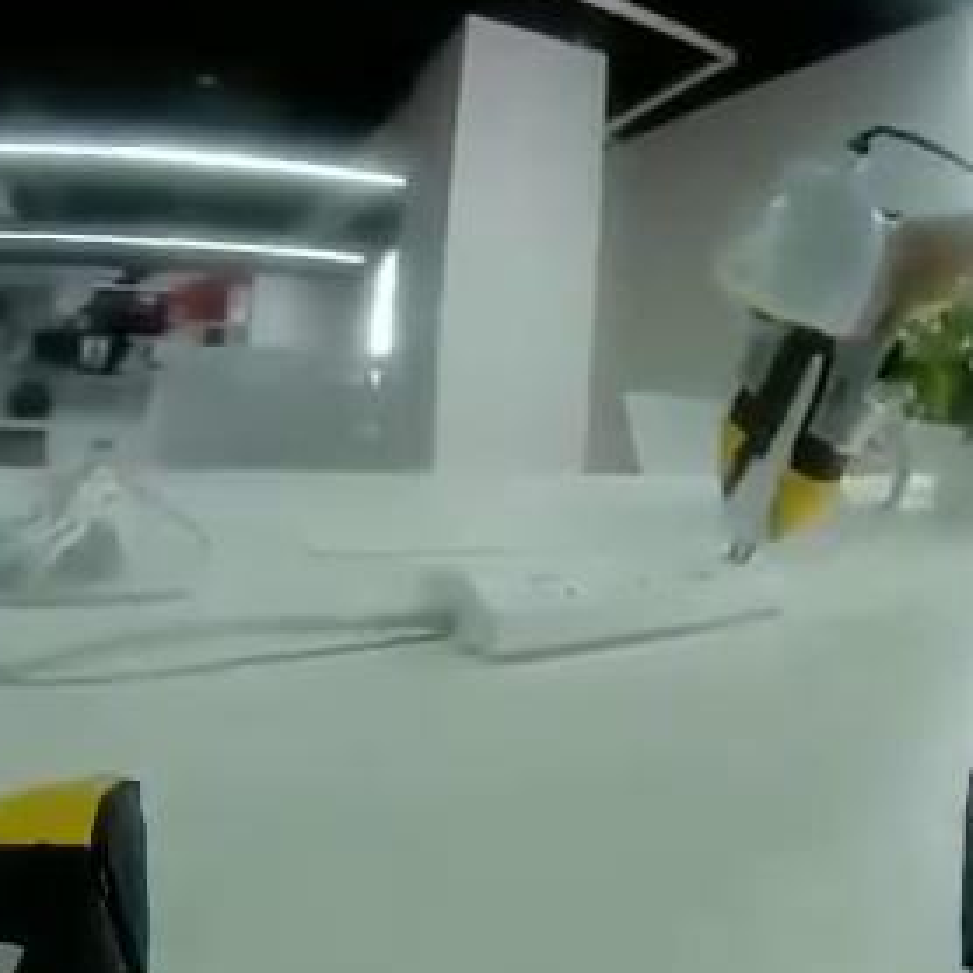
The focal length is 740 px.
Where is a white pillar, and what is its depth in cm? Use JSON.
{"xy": [498, 124], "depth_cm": 304.7}
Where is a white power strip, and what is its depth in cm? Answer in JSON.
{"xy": [516, 610], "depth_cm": 32.1}
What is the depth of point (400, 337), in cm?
340.8
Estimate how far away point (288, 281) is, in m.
4.26
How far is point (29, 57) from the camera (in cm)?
301.3
